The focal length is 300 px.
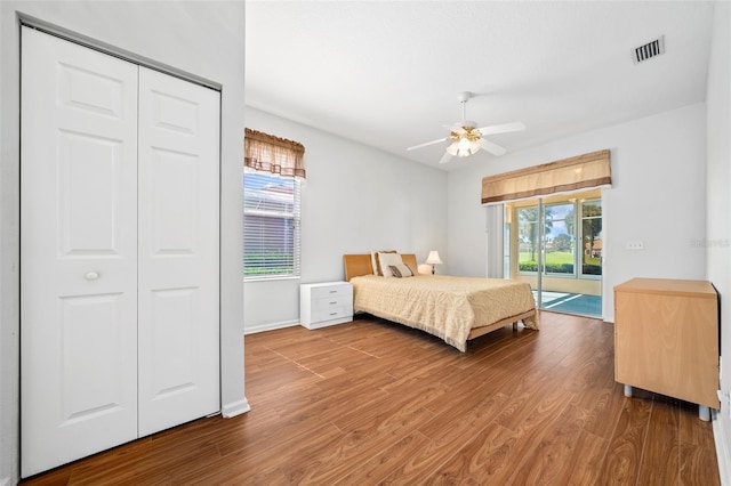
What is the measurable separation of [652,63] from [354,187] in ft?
11.7

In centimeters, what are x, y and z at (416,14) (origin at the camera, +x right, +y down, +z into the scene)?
(37, -166, 216)

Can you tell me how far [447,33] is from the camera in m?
2.34

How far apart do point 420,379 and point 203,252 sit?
1.82 metres

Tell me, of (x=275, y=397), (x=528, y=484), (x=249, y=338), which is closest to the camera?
(x=528, y=484)

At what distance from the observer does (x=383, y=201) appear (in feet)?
17.2

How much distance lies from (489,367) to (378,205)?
3227mm

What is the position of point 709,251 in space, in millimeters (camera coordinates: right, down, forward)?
(3206, 80, 2775)

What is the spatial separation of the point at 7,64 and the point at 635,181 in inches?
226

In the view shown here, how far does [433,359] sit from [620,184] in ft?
12.1

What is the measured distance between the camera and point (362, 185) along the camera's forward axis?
4.93m

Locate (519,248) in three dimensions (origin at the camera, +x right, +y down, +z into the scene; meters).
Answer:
(2.96, 0.10, 5.75)

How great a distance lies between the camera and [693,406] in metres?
1.93

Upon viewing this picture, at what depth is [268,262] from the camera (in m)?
3.91

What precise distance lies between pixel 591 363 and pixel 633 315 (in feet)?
2.95

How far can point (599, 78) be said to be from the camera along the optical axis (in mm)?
2947

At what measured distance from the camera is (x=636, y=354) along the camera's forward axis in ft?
6.51

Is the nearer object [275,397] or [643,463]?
[643,463]

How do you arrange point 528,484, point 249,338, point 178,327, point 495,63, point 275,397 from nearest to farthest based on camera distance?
point 528,484
point 178,327
point 275,397
point 495,63
point 249,338

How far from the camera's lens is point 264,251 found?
3.88 metres

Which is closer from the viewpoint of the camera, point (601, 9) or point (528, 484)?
point (528, 484)

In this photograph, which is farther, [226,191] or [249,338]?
[249,338]

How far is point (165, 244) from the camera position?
1.63 meters
